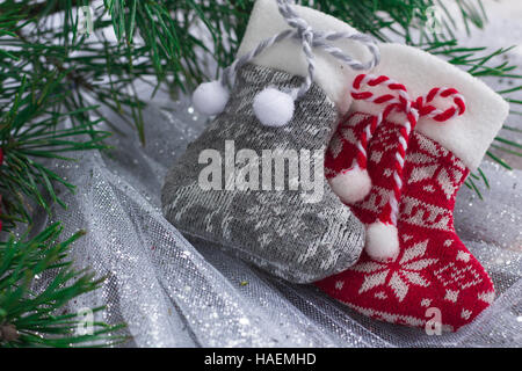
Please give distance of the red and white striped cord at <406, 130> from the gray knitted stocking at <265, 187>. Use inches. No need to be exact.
~3 in
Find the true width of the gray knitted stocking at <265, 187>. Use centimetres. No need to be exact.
Probably around 9 cm.
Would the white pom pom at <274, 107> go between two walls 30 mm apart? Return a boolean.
True
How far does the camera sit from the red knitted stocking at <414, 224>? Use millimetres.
Depth: 381 mm.
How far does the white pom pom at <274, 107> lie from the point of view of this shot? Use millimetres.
About 371 mm from the camera.
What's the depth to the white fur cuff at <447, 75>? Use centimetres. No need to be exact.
Around 38 cm.
